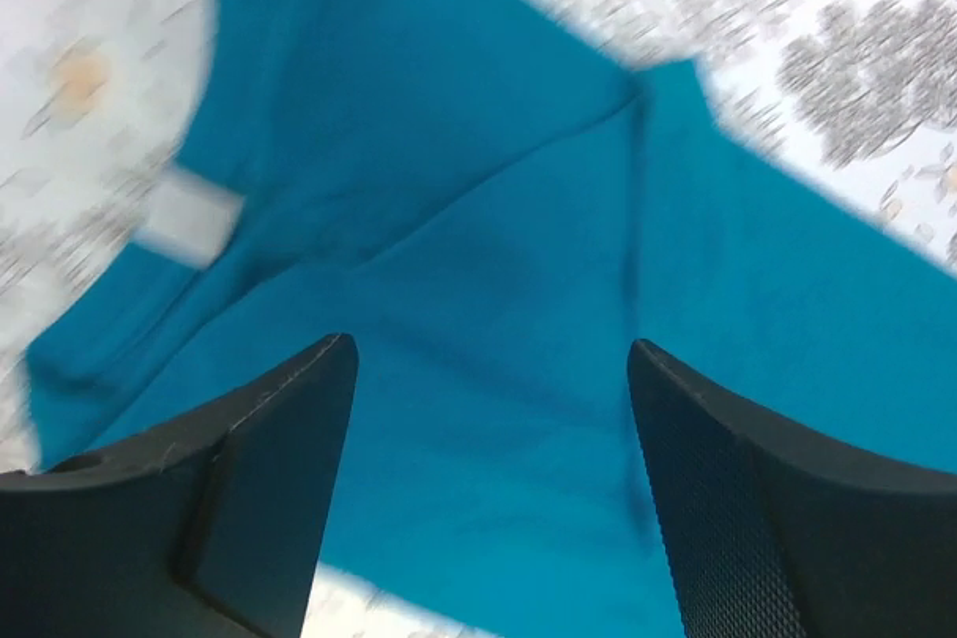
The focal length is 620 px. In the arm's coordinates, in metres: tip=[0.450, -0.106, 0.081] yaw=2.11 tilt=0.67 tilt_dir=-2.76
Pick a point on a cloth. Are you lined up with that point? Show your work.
Cloth: at (484, 200)
Where the gripper would land if lowered straight down: (466, 294)
Error right in the image ≈ 0.006 m
Error up in the image ≈ 0.031 m
Image right, in the arm's axes = (cos(yaw), sin(yaw)) = (cos(2.11), sin(2.11)) = (-0.513, 0.858)
Image up, in the arm's axes = (-sin(yaw), cos(yaw)) = (-0.858, -0.513)
Move = error right · image right + error up · image up = 0.006 · (-0.513, 0.858) + 0.031 · (-0.858, -0.513) = (-0.030, -0.011) m
Target = tip + move = (0.450, -0.106) + (-0.030, -0.011) = (0.420, -0.117) m
Distance to move = √((-0.030)² + (-0.011)²) = 0.032 m
Lined up (within 0.02 m)? 0.032 ≥ 0.02, so no
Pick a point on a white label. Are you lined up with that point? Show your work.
White label: at (186, 226)
Where the gripper would land if lowered straight down: (466, 294)
Error right in the image ≈ -0.090 m
Error up in the image ≈ 0.023 m
Image right, in the arm's axes = (cos(yaw), sin(yaw)) = (cos(2.11), sin(2.11)) = (-0.513, 0.858)
Image up, in the arm's axes = (-sin(yaw), cos(yaw)) = (-0.858, -0.513)
Move = error right · image right + error up · image up = -0.090 · (-0.513, 0.858) + 0.023 · (-0.858, -0.513) = (0.026, -0.089) m
Target = tip + move = (0.450, -0.106) + (0.026, -0.089) = (0.476, -0.195) m
Distance to move = √(0.026² + (-0.089)²) = 0.093 m
Lined up (within 0.02 m)? 0.093 ≥ 0.02, so no
